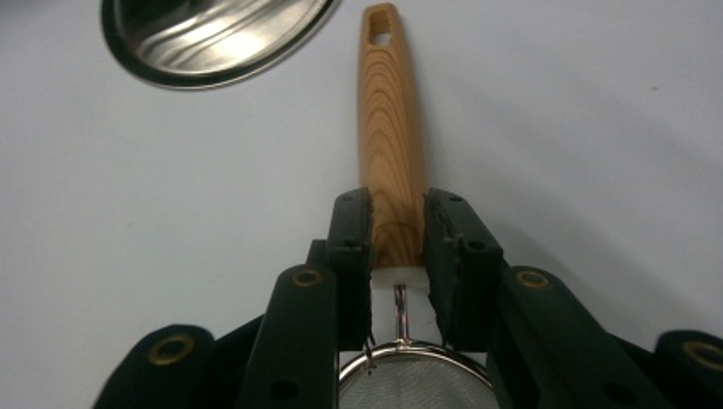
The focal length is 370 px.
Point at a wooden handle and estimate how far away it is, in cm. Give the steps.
Position in the image: (389, 138)
Edges: (359, 138), (418, 133)
Size in the image = √((418 − 359)² + (138 − 133)²) = 59 px
Actual size ≈ 2.0 cm
Depth = focal length × actual size / size in the image = 370 × 2.0 / 59 = 12.5 cm
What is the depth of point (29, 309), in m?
0.165
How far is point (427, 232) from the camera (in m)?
0.096
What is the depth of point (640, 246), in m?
0.125
